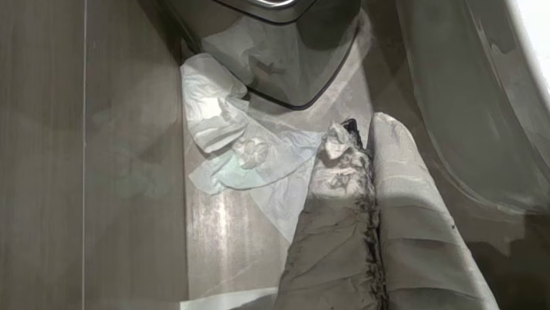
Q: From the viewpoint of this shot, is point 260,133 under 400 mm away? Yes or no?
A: no
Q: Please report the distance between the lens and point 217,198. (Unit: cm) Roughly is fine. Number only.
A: 71
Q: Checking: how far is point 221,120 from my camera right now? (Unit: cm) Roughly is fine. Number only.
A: 70
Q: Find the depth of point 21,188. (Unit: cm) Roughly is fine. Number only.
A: 36
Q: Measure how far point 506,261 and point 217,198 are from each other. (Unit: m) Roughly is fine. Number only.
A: 0.40
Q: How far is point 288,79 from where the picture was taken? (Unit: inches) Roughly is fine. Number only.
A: 25
